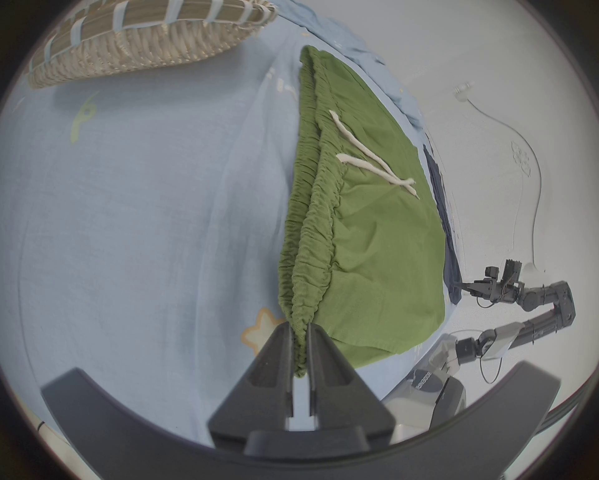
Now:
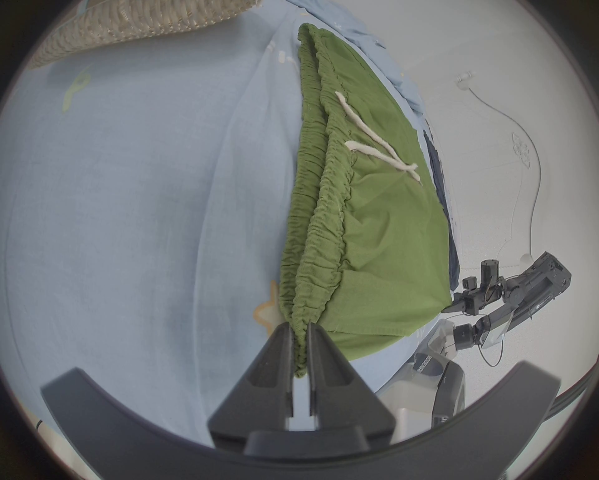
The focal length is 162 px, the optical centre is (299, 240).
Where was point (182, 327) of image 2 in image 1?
[186, 337]
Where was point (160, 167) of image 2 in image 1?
[169, 199]
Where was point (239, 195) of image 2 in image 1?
[237, 224]
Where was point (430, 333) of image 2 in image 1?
[431, 349]
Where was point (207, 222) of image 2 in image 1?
[209, 248]
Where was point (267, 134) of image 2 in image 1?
[264, 165]
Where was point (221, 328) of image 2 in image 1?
[219, 340]
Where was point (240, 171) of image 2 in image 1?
[239, 202]
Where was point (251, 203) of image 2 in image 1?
[248, 231]
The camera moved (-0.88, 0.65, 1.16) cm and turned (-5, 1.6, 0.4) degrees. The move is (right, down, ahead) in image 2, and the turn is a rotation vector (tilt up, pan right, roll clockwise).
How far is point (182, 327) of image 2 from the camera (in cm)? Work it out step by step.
In image 1: (186, 337)
Lens distortion: too large to triangulate
Depth ≈ 6.3 cm
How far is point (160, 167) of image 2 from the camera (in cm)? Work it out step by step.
In image 1: (169, 199)
Lens distortion: too large to triangulate
Depth ≈ 6.3 cm
